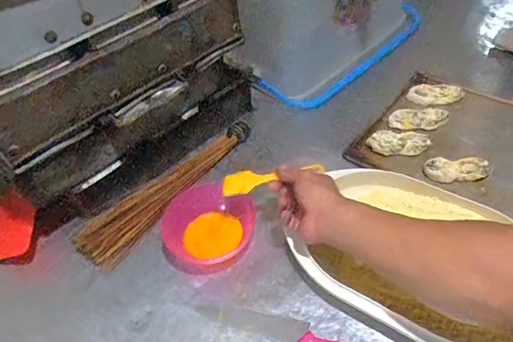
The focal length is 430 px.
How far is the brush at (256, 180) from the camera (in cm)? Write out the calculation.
Opposite edges: (221, 186), (324, 169)
Real size across the view ≈ 15.4 cm
Size in pixels = √((324 - 221)² + (186 - 169)²) = 104 px
Distance from the camera = focal length · real size / size in pixels = 430 · 15.4 / 104 = 63.7 cm
